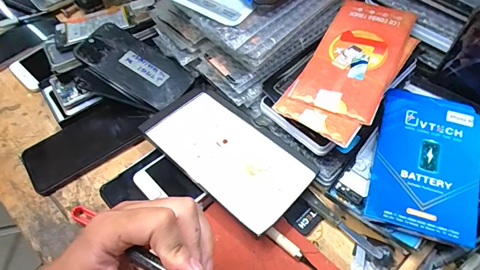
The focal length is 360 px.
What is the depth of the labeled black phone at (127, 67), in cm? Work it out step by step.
Edges: (89, 36), (178, 98)
Real span parallel to the image plane ≈ 15.1 cm
Apparent span = √((178 − 89)² + (98 − 36)²) = 108 px
Distance from the camera = focal length × real span / apparent span = 360 × 15.1 / 108 = 50.3 cm
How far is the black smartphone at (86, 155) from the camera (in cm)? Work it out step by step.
Edges: (30, 181), (149, 112)
Real span parallel to the image plane ≈ 18.2 cm
Apparent span = √((149 − 30)² + (181 − 112)²) = 138 px
Distance from the camera = focal length × real span / apparent span = 360 × 18.2 / 138 = 47.5 cm
